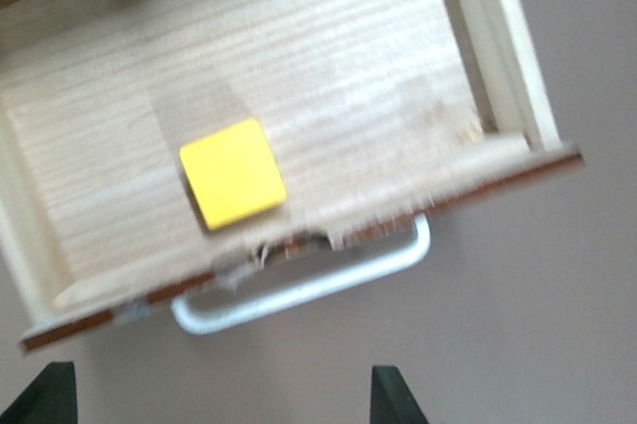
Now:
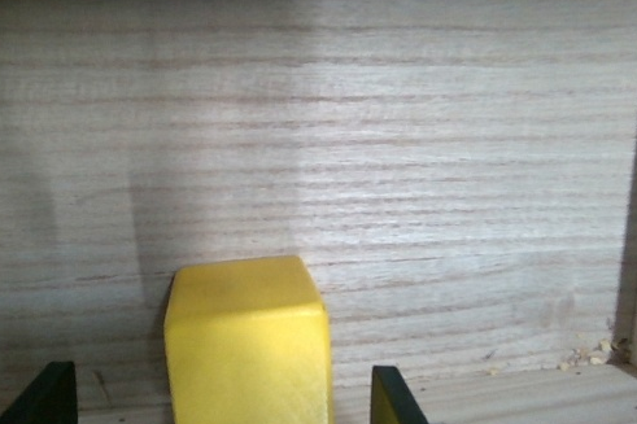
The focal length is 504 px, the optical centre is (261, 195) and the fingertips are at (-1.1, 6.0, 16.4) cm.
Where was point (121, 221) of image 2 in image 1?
[154, 130]
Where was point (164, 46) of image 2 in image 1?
[149, 28]
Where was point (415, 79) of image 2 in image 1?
[289, 0]
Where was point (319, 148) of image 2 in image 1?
[249, 56]
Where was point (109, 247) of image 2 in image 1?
[152, 146]
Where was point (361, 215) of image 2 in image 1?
[285, 87]
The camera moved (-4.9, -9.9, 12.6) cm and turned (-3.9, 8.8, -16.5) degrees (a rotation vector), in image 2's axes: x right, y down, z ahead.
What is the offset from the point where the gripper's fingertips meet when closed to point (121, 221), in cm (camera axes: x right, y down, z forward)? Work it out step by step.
Same point in image 1: (154, 130)
Lens distortion: small
With the camera's turn undone = (154, 130) rotated by (3.9, -8.8, 16.5) degrees = (99, 51)
Parallax in y = 51 - 221 = -170 px
Pixels from centre = 51 - 195 = -144 px
Depth = (focal length * move down - pixels from centre * move ahead) / parallax = (504 * (-9.9) - (-144) * 12.6) / (-170) = (-4989.6 - (-1814.4)) / (-170) = -3175.2 / (-170) = 18.7 cm
Right of the camera = (x - centre x) * depth / focal length = (121 - 261) * 18.7 / 504 = -5.2 cm
Down from the camera = (y - centre y) * depth / focal length = (221 - 195) * 18.7 / 504 = 1.0 cm
From the fingertips = (right, down, depth) - fingertips = (-5.2, 1.0, 18.7) - (-1.1, 6.0, 16.4) = (-4.1, -5.0, 2.3) cm
Would closing now pinch that exact spot? no
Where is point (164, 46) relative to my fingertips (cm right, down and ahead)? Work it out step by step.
Same point in image 1: (149, 28)
Lens distortion: small
With the camera's turn undone = (149, 28) rotated by (3.9, -8.8, 16.5) degrees = (123, -57)
Parallax in y = -57 - 46 = -103 px
Pixels from centre = -57 - 195 = -252 px
Depth = (focal length * move down - pixels from centre * move ahead) / parallax = (504 * (-9.9) - (-252) * 12.6) / (-103) = (-4989.6 - (-3175.2)) / (-103) = -1814.4 / (-103) = 17.6 cm
Right of the camera = (x - centre x) * depth / focal length = (164 - 261) * 17.6 / 504 = -3.4 cm
Down from the camera = (y - centre y) * depth / focal length = (46 - 195) * 17.6 / 504 = -5.2 cm
From the fingertips = (right, down, depth) - fingertips = (-3.4, -5.2, 17.6) - (-1.1, 6.0, 16.4) = (-2.3, -11.2, 1.2) cm
Would closing now pinch that exact spot? no
